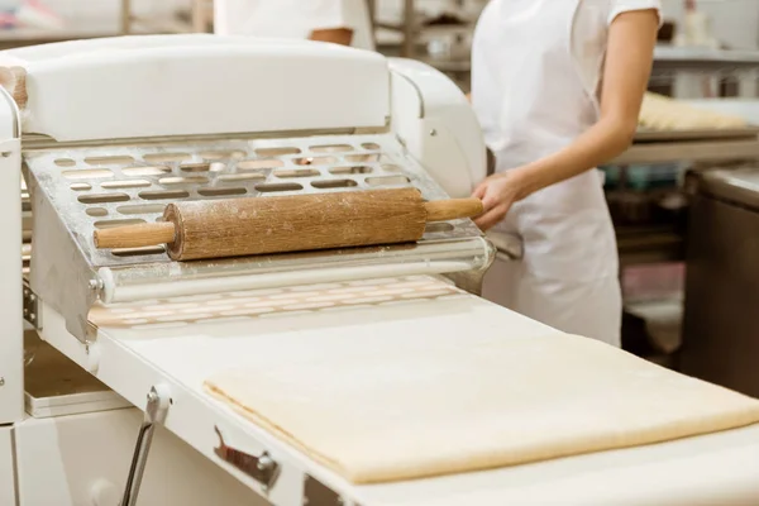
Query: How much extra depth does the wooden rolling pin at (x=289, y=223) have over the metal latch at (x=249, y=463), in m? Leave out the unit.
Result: 0.5
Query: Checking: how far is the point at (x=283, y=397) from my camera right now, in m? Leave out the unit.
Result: 2.4
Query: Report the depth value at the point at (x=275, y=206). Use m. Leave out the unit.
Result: 2.8
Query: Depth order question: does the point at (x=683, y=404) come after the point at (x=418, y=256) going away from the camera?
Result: No
